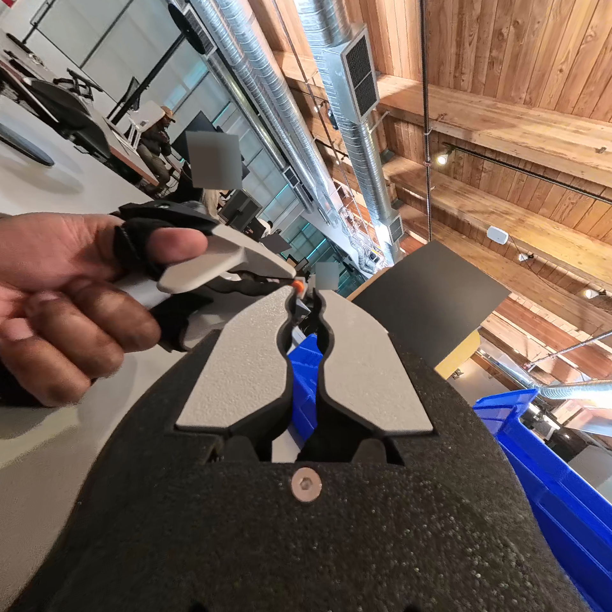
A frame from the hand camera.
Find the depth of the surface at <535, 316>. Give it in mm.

4603

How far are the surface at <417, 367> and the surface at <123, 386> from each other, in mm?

215

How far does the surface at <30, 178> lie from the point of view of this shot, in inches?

13.0

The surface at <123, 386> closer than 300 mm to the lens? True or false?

true

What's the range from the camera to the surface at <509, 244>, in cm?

384.9

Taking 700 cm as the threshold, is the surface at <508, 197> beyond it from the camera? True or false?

false

